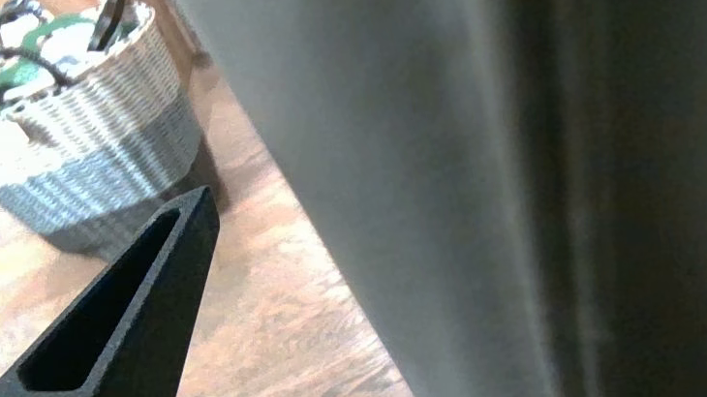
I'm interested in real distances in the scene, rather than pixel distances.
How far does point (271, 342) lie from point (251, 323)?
0.065 m

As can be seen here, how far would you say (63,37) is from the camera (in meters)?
1.129

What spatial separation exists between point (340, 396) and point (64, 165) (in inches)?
21.98

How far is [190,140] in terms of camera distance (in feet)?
3.921

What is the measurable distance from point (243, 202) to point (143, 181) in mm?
236

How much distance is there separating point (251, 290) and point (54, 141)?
0.383 meters

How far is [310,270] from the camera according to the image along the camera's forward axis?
1.076m

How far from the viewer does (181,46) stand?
1.797m

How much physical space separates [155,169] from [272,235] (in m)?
0.234

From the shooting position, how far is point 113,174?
106.5 cm

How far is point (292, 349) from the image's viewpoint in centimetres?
97.3

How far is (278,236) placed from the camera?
46.17 inches

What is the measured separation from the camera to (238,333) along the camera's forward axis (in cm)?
104.2

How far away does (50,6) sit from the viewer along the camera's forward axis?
47.37 inches

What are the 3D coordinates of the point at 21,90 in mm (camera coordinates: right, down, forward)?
(-487, -158, 979)

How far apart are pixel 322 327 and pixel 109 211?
0.422 meters

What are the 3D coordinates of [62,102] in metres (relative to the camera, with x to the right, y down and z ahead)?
(-0.426, -0.141, 0.971)

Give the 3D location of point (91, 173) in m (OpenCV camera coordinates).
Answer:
(-0.416, -0.038, 1.046)
